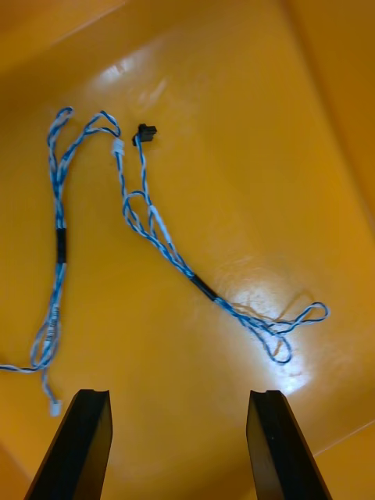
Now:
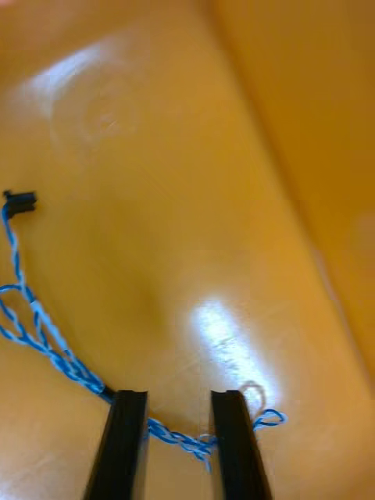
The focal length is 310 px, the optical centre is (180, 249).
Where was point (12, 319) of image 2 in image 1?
[134, 218]
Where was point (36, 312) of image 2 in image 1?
[151, 214]
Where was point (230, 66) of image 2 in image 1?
[294, 33]
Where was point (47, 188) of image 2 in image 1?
[162, 126]
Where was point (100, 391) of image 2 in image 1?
[191, 275]
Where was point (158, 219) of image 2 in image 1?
[237, 150]
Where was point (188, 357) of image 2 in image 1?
[255, 256]
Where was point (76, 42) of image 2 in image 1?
[184, 21]
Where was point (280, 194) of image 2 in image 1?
[329, 132]
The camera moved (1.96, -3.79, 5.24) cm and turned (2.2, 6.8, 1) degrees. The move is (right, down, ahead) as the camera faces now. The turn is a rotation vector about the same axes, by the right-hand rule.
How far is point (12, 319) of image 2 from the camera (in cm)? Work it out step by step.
Same point in image 1: (134, 218)
Lens distortion: small
Without the rotation = (134, 218) rotated by (-2.2, -6.8, -1) degrees = (95, 231)
Shift in y = 231 - 319 = -88 px
Pixels from centre = 231 - 249 = -18 px
Depth = (focal length · move down - pixels from centre · move ahead) / shift = (310 · (-3.79) - (-18) · 5.24) / (-88) = (-1174.9 - (-94.32)) / (-88) = -1080.58 / (-88) = 12.3 cm
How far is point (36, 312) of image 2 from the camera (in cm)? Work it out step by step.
Same point in image 1: (151, 214)
Lens distortion: small
Without the rotation = (151, 214) rotated by (-2.2, -6.8, -1) degrees = (113, 226)
Shift in y = 226 - 312 = -86 px
Pixels from centre = 226 - 249 = -23 px
Depth = (focal length · move down - pixels from centre · move ahead) / shift = (310 · (-3.79) - (-23) · 5.24) / (-86) = (-1174.9 - (-120.52)) / (-86) = -1054.38 / (-86) = 12.3 cm
